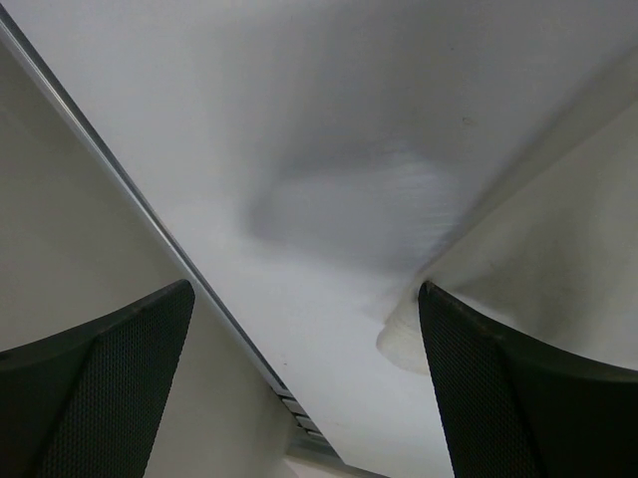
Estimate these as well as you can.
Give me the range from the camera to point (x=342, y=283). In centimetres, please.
Approximately 17.0 cm.
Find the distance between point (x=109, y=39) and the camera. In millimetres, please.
Point (x=109, y=39) sits about 132 mm away.
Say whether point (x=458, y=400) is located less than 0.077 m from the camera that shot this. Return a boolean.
False
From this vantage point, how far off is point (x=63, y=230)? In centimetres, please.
Roughly 21.3 cm.
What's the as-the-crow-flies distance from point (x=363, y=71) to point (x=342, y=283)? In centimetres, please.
Estimated: 9.1 cm.
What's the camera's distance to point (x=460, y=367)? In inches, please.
Estimated at 4.0 in.
